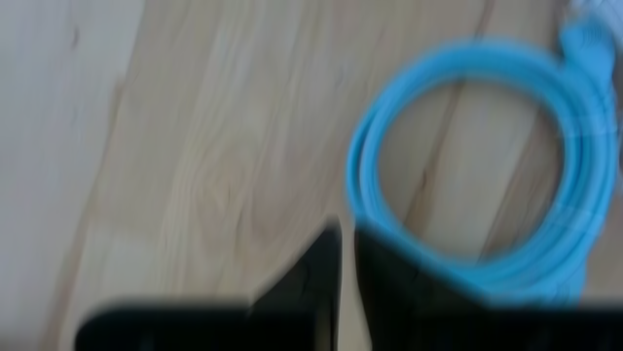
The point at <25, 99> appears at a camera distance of 20.1 cm.
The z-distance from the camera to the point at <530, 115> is 17.1 cm.
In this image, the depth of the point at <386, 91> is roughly 17.0 cm.
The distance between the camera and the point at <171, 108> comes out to 19.2 cm.
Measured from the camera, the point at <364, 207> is 17.0 cm away.
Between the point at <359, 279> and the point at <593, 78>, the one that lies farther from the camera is the point at <593, 78>.
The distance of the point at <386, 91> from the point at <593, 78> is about 9.9 cm.
